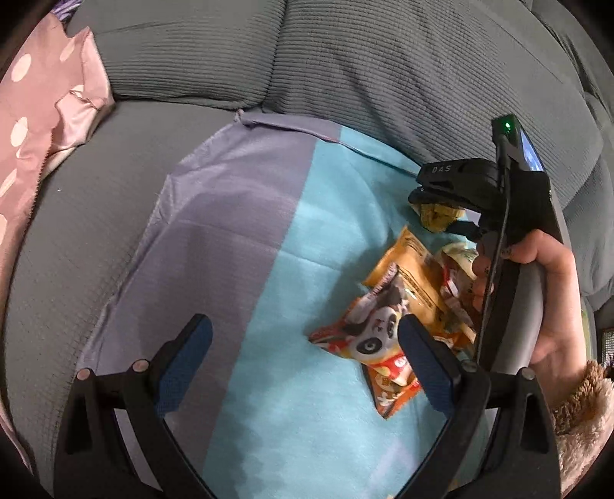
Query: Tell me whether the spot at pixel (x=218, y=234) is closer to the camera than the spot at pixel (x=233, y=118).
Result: yes
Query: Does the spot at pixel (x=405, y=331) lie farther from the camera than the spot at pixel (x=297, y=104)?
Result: no
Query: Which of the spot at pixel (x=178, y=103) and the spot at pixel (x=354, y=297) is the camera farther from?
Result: the spot at pixel (x=178, y=103)
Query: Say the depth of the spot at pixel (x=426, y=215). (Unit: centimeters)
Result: approx. 22.6 cm
